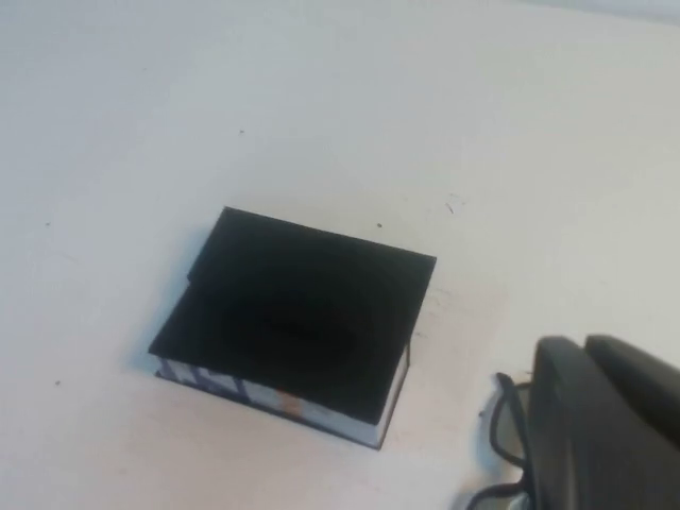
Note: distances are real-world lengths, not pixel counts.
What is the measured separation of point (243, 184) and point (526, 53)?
0.30 m

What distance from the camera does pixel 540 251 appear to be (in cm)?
48.8

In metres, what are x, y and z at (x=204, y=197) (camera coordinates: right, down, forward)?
(-0.116, -0.062, 0.560)

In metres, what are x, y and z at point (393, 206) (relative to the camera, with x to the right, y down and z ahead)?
(0.046, -0.051, 0.528)

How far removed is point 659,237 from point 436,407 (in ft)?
0.71

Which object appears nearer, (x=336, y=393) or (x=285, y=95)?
(x=336, y=393)

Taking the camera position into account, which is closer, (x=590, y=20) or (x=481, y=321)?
(x=481, y=321)

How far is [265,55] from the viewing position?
662mm

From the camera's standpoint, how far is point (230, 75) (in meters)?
0.65

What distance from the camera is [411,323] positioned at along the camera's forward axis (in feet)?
1.36

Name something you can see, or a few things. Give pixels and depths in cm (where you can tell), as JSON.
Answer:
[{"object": "glasses", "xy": [497, 419]}, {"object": "case", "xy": [298, 313], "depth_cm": 42.9}]

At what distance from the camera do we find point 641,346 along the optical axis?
0.43 meters

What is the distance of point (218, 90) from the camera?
64.0cm

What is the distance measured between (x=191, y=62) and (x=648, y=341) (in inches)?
19.87

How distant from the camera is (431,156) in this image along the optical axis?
557mm

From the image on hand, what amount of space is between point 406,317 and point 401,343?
1.9 centimetres

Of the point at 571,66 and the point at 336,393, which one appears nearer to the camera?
the point at 336,393

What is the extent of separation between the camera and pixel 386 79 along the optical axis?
0.62 meters
